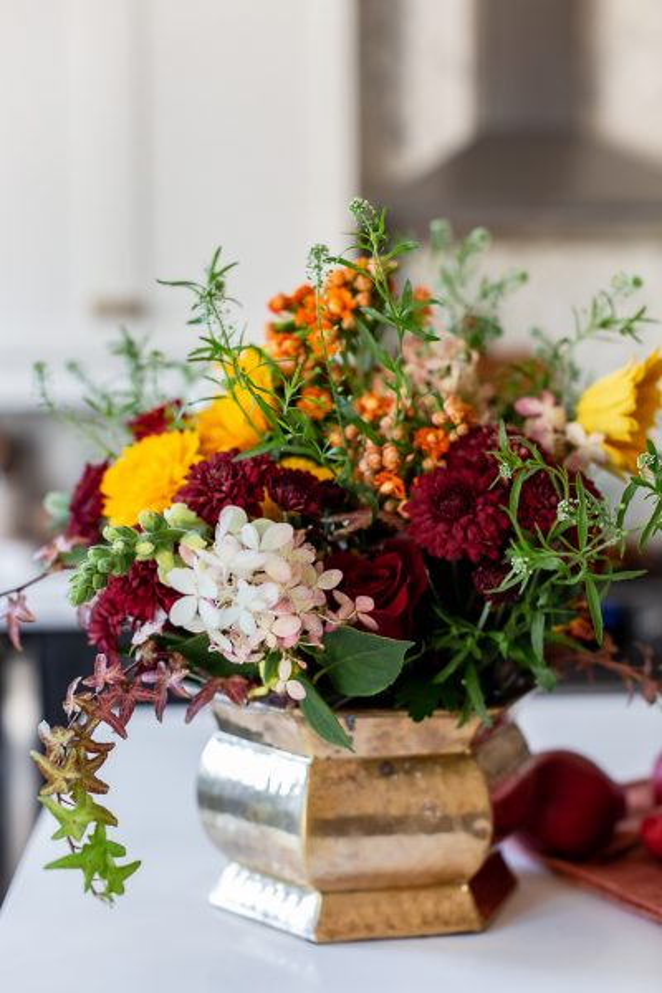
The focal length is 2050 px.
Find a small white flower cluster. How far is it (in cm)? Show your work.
Location: (259, 593)
Opposite edges: (171, 570), (368, 621)
Span in pixels = √((368 - 171)² + (621 - 570)²) = 203 px
Physical span ≈ 9.6 cm
Depth = focal length · physical span / span in pixels = 2050 · 9.6 / 203 = 96.9 cm
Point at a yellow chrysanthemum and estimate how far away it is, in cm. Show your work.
Location: (237, 411)
Opposite edges: (207, 455), (265, 361)
Span in pixels = √((265 - 207)² + (455 - 361)²) = 110 px
Physical span ≈ 5.9 cm
Depth = focal length · physical span / span in pixels = 2050 · 5.9 / 110 = 110.0 cm
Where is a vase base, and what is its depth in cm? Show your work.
Location: (366, 904)
Opposite edges: (211, 901), (498, 904)
Span in pixels = √((498 - 211)² + (904 - 901)²) = 287 px
Physical span ≈ 15.5 cm
Depth = focal length · physical span / span in pixels = 2050 · 15.5 / 287 = 110.7 cm
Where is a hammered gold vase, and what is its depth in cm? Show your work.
Location: (358, 823)
Opposite edges: (202, 810), (490, 829)
Span in pixels = √((490 - 202)² + (829 - 810)²) = 289 px
Physical span ≈ 15.4 cm
Depth = focal length · physical span / span in pixels = 2050 · 15.4 / 289 = 109.2 cm
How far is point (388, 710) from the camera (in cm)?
106.8
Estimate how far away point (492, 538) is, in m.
1.004
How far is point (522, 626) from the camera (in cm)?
106.3
